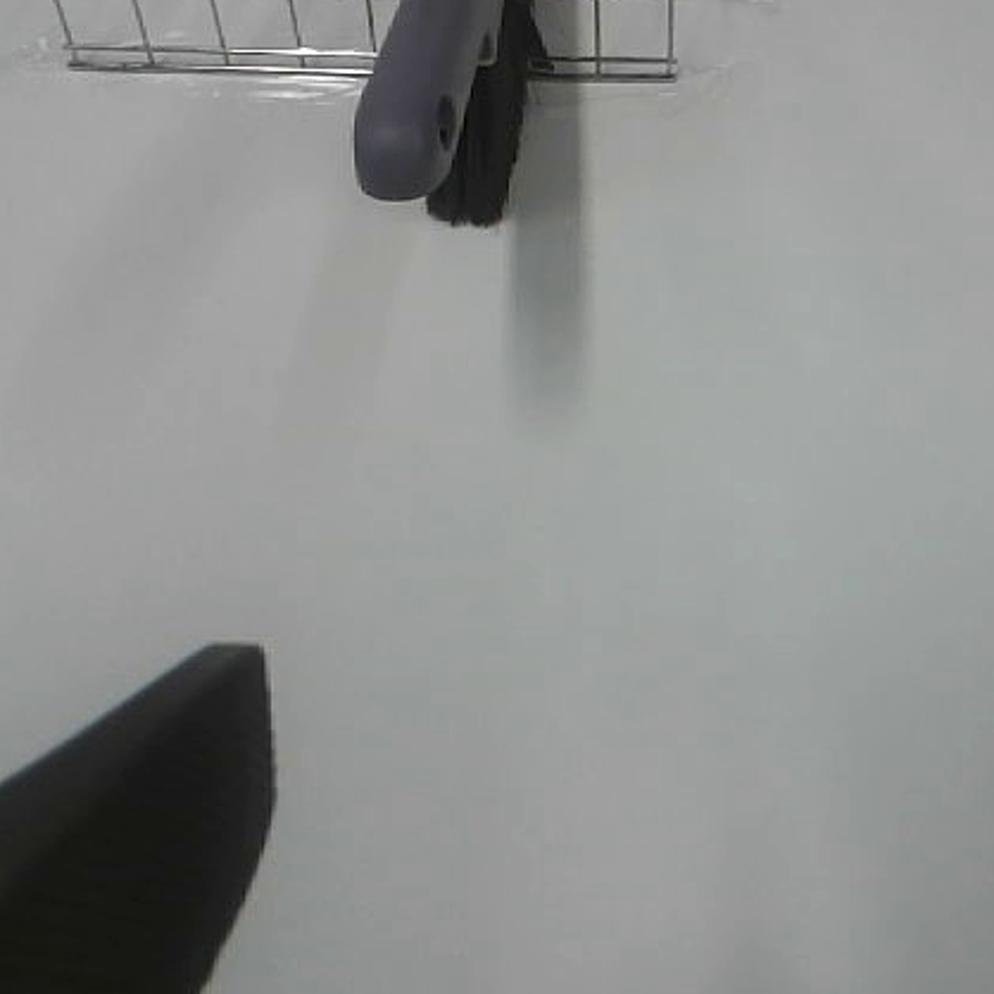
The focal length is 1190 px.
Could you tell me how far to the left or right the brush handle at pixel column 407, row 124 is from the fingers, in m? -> Left: 0.068 metres
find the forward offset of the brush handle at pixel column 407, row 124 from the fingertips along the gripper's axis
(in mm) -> Around 256 millimetres
